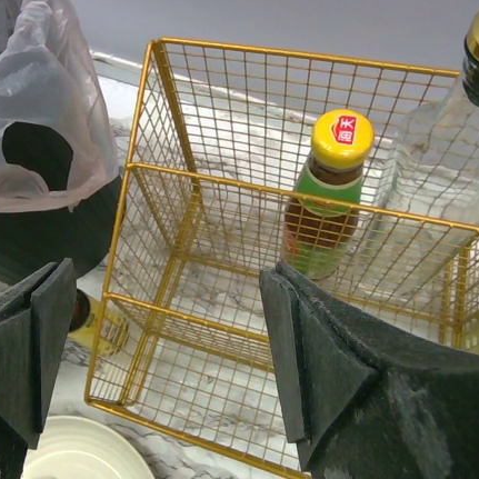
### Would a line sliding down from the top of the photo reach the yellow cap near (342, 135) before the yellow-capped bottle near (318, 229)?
Yes

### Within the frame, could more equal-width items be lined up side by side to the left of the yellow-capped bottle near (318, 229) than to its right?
Yes

